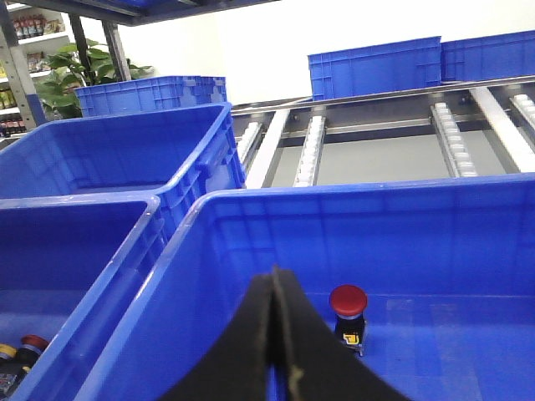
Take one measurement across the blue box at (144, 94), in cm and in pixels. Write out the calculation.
Physical size ≈ 68.7 cm
Opposite edges: (81, 102), (224, 86)
Size in the image = √((224 - 81)² + (102 - 86)²) = 144 px
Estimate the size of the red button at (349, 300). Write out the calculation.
Physical size ≈ 3.8 cm
Opposite edges: (329, 300), (367, 300)
Size in the image = 367 - 329 = 38 px
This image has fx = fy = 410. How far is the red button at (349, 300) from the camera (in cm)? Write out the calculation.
Distance from the camera = focal length · physical size / size in the image = 410 · 3.8 / 38 = 41.0 cm
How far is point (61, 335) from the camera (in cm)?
34.2
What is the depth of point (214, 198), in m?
0.485
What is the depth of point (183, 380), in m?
0.067
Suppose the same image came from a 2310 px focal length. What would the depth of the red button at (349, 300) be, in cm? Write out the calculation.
Distance from the camera = focal length · physical size / size in the image = 2310 · 3.8 / 38 = 231.0 cm
